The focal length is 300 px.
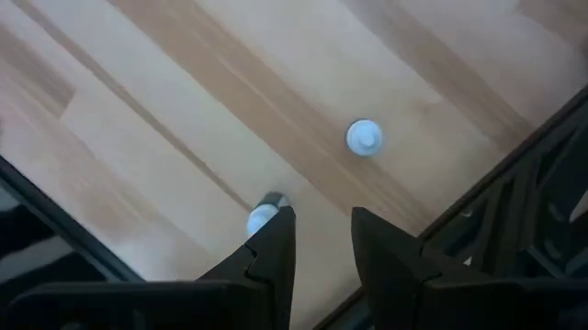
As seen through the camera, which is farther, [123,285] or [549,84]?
[549,84]

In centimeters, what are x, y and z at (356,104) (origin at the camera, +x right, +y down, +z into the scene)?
(3.6, -3.5, 17.1)

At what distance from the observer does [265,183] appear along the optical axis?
191 millimetres

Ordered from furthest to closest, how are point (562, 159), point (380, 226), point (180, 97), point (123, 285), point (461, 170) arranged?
point (180, 97) > point (461, 170) > point (562, 159) > point (380, 226) > point (123, 285)

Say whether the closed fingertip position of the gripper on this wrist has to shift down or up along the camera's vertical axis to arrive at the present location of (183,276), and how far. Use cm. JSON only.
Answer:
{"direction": "down", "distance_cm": 6.0}

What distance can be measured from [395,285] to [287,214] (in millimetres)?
40

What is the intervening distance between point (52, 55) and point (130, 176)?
96 mm

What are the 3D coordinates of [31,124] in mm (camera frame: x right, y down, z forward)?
(-182, -30, 205)

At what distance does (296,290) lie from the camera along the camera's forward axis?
204 millimetres

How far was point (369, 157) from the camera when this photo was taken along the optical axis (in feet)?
0.579

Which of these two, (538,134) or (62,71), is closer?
(538,134)

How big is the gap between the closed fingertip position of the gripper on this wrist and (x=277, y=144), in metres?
0.084

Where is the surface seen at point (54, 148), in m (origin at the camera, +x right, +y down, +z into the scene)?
(-0.165, -0.013, 0.204)

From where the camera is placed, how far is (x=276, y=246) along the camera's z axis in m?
0.075

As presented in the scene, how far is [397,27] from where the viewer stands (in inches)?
6.33

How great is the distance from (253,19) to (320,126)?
73 millimetres

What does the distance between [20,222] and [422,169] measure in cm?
28.3

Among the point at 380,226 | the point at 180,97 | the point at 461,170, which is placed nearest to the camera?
the point at 380,226

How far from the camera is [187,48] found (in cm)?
18.4

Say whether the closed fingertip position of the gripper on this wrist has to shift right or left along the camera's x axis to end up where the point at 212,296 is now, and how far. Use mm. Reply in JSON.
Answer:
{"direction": "left", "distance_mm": 20}

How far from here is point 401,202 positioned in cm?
17.9

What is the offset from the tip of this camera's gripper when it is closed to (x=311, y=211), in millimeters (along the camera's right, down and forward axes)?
(0, 10, 80)

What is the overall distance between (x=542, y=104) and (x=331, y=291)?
164 mm

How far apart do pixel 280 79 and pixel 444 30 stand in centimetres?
9.2

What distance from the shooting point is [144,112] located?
7.70 inches

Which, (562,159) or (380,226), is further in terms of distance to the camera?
(562,159)

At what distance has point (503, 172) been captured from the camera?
0.165 meters
